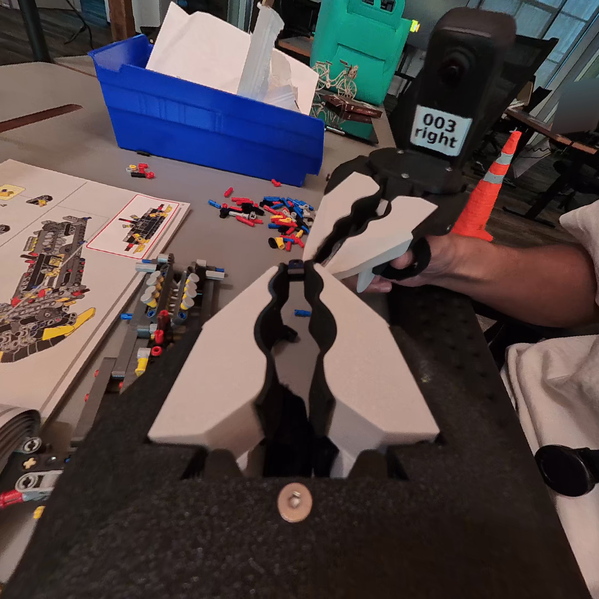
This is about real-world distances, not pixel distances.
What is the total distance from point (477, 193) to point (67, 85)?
2158 mm

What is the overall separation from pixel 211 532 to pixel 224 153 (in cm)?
45.5

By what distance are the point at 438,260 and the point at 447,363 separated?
91 millimetres

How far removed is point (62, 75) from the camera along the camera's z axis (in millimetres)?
530

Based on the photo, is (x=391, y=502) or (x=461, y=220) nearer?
(x=391, y=502)

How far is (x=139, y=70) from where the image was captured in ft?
1.102

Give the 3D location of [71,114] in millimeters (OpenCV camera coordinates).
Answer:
(-342, -277, 437)

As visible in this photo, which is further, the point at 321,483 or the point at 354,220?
the point at 354,220

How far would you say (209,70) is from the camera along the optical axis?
45.3 centimetres

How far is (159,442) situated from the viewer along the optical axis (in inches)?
2.48

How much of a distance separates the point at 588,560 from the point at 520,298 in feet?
0.785

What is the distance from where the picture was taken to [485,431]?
65mm

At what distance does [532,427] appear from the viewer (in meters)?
0.256

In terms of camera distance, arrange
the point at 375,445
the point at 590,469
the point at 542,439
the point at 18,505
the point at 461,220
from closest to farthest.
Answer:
1. the point at 375,445
2. the point at 18,505
3. the point at 590,469
4. the point at 542,439
5. the point at 461,220

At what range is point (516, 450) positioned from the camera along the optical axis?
20.7 cm

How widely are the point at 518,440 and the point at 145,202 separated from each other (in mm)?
415

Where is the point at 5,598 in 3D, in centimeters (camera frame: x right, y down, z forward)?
(-4.3, 4.4, 4.2)

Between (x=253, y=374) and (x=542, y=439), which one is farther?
(x=542, y=439)

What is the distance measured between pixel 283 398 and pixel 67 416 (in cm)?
13.2

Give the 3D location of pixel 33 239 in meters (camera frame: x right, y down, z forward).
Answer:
(-0.230, -0.052, 0.250)

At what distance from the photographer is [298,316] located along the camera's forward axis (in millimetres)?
271

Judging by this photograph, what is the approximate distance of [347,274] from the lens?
158 millimetres

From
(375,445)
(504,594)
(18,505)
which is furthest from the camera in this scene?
(18,505)
